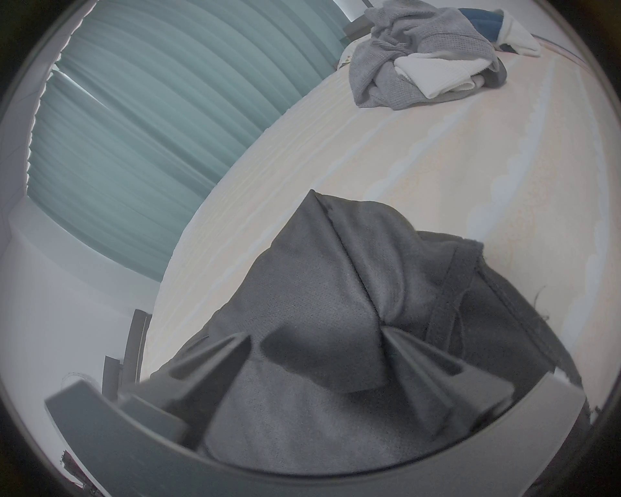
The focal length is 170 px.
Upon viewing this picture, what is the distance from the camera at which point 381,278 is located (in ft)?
0.279

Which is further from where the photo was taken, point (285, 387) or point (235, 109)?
point (235, 109)

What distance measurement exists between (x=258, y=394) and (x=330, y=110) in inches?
18.07

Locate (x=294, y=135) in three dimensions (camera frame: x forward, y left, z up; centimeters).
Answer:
(35.5, 3.8, 27.3)

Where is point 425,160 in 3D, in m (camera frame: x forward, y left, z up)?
(0.104, -0.089, 0.068)

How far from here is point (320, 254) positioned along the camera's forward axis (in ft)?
0.451

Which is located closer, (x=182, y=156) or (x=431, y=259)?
(x=431, y=259)

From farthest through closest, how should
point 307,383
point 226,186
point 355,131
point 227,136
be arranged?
point 227,136 → point 226,186 → point 355,131 → point 307,383

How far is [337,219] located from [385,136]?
110mm

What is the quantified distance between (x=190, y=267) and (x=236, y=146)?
1115 millimetres

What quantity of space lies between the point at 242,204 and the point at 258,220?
0.401ft

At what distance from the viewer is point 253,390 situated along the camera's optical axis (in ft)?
0.331

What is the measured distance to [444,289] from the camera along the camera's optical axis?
0.064 metres

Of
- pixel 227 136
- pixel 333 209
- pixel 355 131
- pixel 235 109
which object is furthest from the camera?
pixel 227 136

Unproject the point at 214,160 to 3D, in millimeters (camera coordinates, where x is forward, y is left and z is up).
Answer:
(1118, 753, 693)

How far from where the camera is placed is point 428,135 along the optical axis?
0.363 feet

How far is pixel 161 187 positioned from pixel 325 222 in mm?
1685

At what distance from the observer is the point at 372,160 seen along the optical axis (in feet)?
0.459

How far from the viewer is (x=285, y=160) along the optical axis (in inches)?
11.35

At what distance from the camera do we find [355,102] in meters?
0.209

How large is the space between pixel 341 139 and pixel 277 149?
0.235 metres

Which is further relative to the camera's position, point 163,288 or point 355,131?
point 163,288

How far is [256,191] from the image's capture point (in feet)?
0.987
